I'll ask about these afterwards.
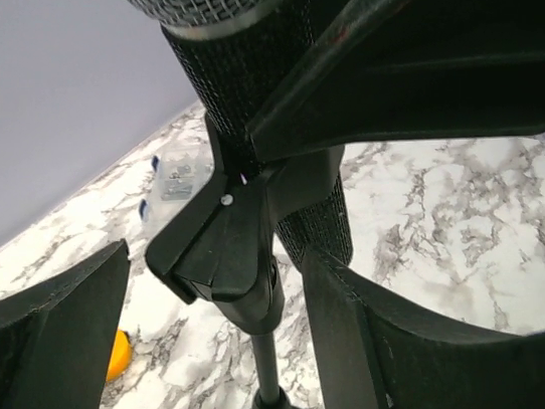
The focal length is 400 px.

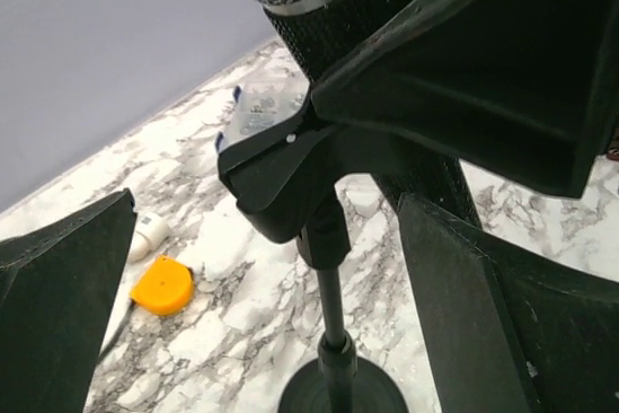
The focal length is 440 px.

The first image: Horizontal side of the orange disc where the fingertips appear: right
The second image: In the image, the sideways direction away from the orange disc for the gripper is right.
